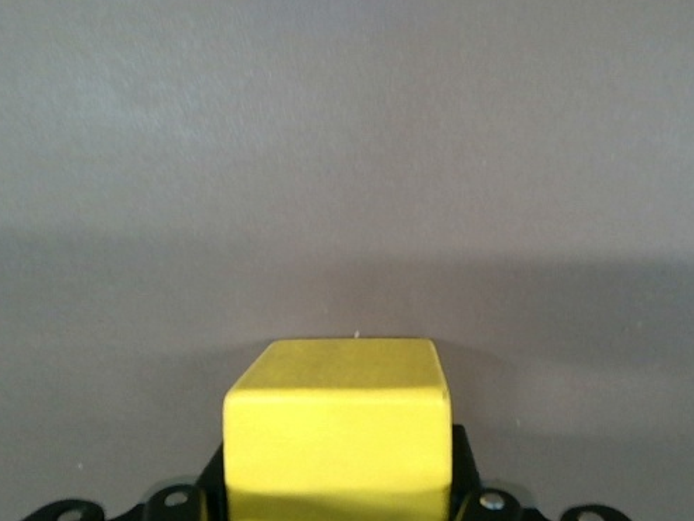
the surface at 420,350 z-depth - 15.0 centimeters
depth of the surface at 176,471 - 17.9 centimeters
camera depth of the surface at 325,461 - 11.8 centimeters
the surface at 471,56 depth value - 15.5 centimeters
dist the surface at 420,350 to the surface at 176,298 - 7.8 centimeters
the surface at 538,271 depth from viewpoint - 16.0 centimeters
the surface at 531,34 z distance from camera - 15.3 centimeters
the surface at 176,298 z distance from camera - 17.2 centimeters
